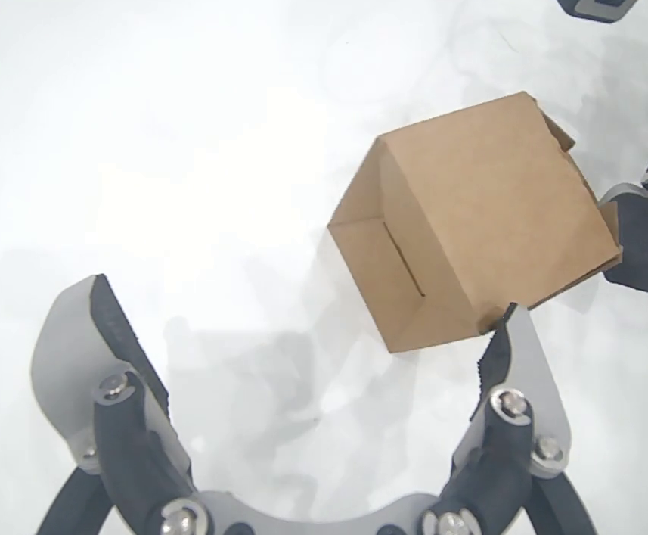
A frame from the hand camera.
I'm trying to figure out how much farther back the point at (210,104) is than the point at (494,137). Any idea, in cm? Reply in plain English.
With the point at (494,137) set to zero depth, the point at (210,104) sits at 6.7 centimeters.
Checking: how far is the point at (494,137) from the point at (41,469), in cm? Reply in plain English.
The Euclidean distance from the point at (494,137) to the point at (41,469) measures 23.4 centimeters.
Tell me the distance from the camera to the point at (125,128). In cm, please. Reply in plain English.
The depth of the point at (125,128) is 19.8 centimeters.
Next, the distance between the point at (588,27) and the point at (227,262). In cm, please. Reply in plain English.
The real-world distance between the point at (588,27) and the point at (227,262) is approximately 38.9 centimeters.
